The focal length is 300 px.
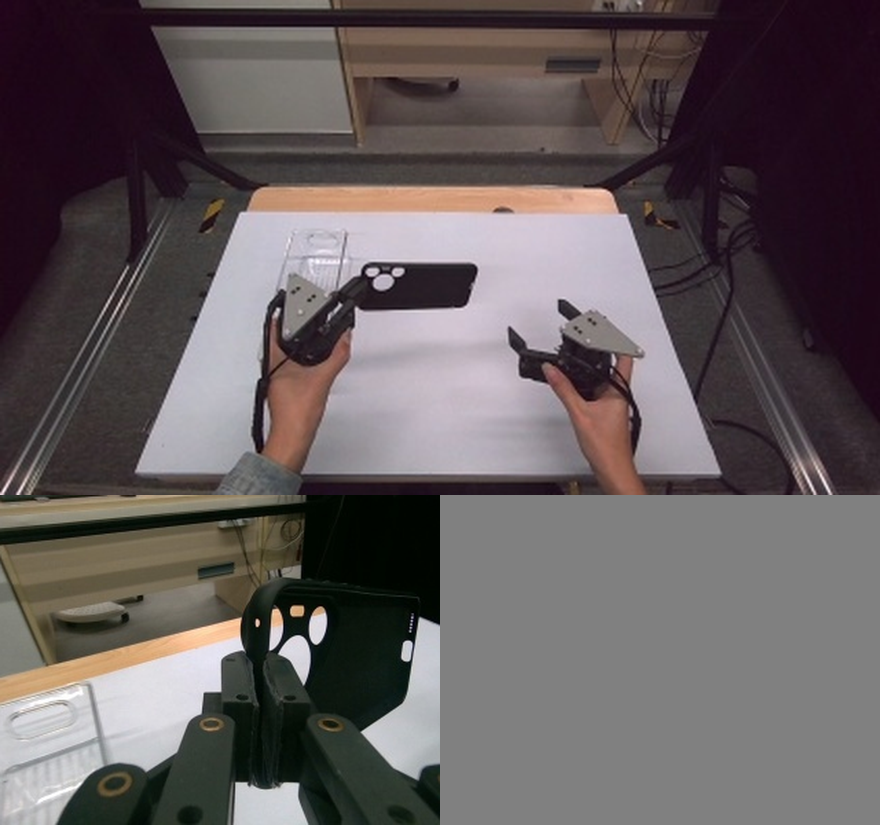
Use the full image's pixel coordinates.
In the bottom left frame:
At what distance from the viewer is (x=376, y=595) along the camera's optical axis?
0.483 ft

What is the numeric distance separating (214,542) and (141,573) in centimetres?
39.4

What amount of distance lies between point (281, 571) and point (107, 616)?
1.075 meters

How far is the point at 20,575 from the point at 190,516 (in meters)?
0.730

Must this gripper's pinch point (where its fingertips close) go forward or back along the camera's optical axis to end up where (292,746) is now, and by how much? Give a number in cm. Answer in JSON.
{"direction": "back", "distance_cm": 3.5}

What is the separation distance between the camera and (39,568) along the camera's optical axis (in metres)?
1.208

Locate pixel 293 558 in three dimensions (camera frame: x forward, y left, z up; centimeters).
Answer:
(169.9, -42.1, 57.9)

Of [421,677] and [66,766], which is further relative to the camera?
[421,677]

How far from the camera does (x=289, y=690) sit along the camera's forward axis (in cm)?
8.1

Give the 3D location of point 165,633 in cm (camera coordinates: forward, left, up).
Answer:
(178.9, 32.4, 16.0)

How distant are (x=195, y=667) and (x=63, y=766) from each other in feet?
0.660

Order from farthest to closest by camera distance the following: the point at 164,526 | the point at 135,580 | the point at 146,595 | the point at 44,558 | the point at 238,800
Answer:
the point at 146,595 → the point at 135,580 → the point at 44,558 → the point at 164,526 → the point at 238,800

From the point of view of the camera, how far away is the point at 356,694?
15.1 centimetres

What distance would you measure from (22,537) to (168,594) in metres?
1.412

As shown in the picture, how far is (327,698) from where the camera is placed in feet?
0.457

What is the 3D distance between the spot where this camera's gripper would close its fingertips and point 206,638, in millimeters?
417

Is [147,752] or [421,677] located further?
[421,677]

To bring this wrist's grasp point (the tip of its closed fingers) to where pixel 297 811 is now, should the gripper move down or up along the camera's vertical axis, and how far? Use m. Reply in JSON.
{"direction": "down", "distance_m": 0.120}

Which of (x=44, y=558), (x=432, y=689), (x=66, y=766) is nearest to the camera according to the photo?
(x=66, y=766)

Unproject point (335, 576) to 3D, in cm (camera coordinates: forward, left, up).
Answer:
(144.1, -55.9, 40.5)

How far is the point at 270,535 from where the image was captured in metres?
1.553

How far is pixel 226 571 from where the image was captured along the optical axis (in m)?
1.585

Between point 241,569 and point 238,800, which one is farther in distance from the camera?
point 241,569

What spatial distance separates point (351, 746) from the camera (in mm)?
62

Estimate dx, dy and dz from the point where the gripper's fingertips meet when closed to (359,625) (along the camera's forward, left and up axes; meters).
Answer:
(0.027, -0.055, 0.024)

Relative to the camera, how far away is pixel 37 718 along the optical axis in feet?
1.151

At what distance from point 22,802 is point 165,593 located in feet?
6.965
